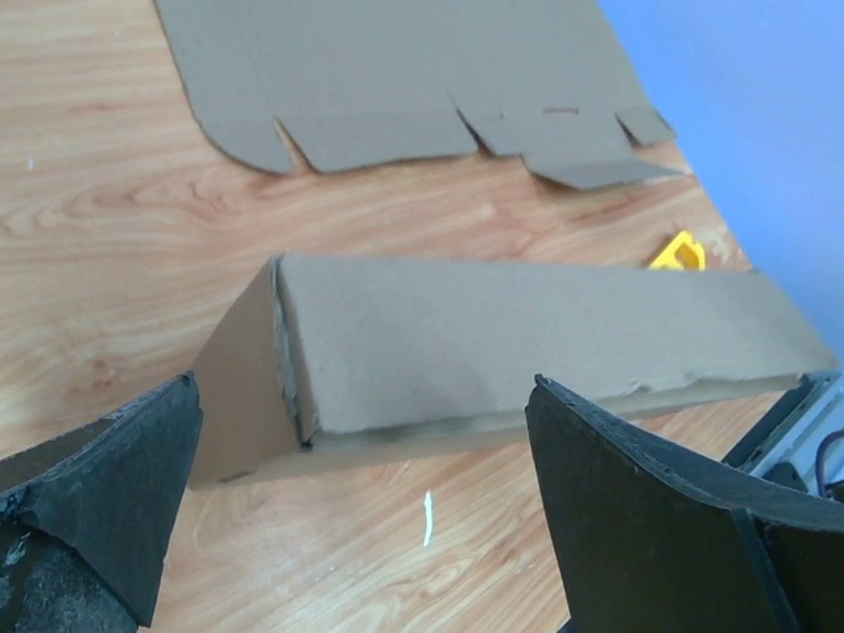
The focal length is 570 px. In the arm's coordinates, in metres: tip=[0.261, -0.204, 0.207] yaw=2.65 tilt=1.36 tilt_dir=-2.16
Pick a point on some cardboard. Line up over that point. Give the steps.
Cardboard: pixel (372, 359)
Spot straight below the gripper: (350, 397)
Offset right in the picture ≈ 0.008 m
Offset up in the picture ≈ 0.013 m
Picture right, in the arm's axes = (cos(yaw), sin(yaw)) = (cos(2.65), sin(2.65)) = (-0.882, 0.472)
Picture up, in the arm's axes = (-sin(yaw), cos(yaw)) = (-0.472, -0.882)
Move = offset right × picture right + offset up × picture up = 0.008 × (-0.882, 0.472) + 0.013 × (-0.472, -0.882) = (-0.013, -0.008) m
New position = tip + move = (0.261, -0.204) + (-0.013, -0.008) = (0.248, -0.212) m
Distance to move = √((-0.013)² + (-0.008)²) = 0.015 m
Lined up already (within 0.02 m)? 0.015 < 0.02, so yes
